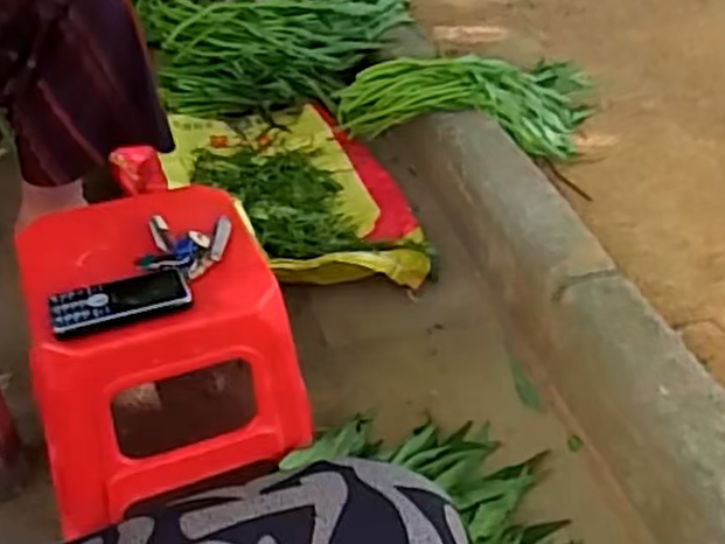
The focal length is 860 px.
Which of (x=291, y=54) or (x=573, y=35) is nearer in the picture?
(x=291, y=54)

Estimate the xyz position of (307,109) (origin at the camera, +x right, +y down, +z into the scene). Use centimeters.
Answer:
(-9.3, -27.5, 147.6)

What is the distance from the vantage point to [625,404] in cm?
90.4

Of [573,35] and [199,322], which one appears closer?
[199,322]

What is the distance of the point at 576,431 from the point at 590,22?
0.990 meters

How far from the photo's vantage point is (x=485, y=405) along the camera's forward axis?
1.022 metres

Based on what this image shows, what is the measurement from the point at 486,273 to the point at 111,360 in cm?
57.5

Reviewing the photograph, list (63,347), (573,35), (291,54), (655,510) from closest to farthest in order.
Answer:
(63,347), (655,510), (291,54), (573,35)

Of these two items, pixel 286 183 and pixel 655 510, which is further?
pixel 286 183

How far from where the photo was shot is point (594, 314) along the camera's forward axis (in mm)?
984

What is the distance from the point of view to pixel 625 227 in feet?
3.856

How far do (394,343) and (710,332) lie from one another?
381mm

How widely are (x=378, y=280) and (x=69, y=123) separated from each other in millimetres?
439

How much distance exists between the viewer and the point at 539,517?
902 millimetres

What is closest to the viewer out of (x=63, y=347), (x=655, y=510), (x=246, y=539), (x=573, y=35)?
(x=246, y=539)

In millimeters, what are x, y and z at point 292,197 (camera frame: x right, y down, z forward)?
(-106, -112, 1320)

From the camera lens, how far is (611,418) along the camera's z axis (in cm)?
93.9

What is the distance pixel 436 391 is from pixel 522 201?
0.275m

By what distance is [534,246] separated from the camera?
1069mm

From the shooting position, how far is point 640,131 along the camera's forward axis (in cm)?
136.9

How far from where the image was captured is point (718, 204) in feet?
4.012

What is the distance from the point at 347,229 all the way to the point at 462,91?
0.269 meters

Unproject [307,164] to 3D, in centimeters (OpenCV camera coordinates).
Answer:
(-8.7, -17.1, 138.1)
